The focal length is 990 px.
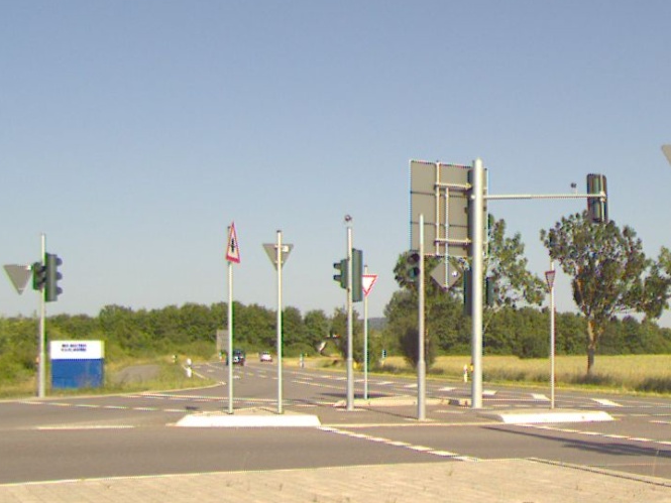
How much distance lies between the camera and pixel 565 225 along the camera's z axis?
56977 mm

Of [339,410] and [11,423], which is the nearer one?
[11,423]

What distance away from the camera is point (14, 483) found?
8.47 m

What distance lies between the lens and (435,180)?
25210 mm

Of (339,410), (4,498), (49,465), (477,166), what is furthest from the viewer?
(477,166)

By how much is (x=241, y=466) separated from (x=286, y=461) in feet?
1.84

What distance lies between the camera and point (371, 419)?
689 inches

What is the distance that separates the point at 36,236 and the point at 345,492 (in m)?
19.3

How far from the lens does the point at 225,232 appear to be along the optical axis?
18.2m

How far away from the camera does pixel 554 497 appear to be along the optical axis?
7638 mm

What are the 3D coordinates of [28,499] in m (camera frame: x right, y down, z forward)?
(-2.23, 1.76, 7.50)

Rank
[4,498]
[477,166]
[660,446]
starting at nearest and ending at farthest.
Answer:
1. [4,498]
2. [660,446]
3. [477,166]

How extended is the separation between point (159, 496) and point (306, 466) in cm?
224

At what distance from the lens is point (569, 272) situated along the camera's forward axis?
5958 centimetres

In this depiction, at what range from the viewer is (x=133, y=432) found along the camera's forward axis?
1414 cm

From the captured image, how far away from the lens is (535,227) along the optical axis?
5740cm

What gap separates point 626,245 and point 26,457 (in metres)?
48.6

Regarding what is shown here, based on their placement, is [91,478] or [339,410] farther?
[339,410]

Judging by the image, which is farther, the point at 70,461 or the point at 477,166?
the point at 477,166

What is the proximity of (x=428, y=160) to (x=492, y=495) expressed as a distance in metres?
18.1

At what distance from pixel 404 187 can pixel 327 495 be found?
57.5ft

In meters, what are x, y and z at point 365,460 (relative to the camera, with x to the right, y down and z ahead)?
(0.33, 2.14, 10.52)

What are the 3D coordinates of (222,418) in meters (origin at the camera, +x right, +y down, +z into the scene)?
(-1.84, 2.69, 16.71)
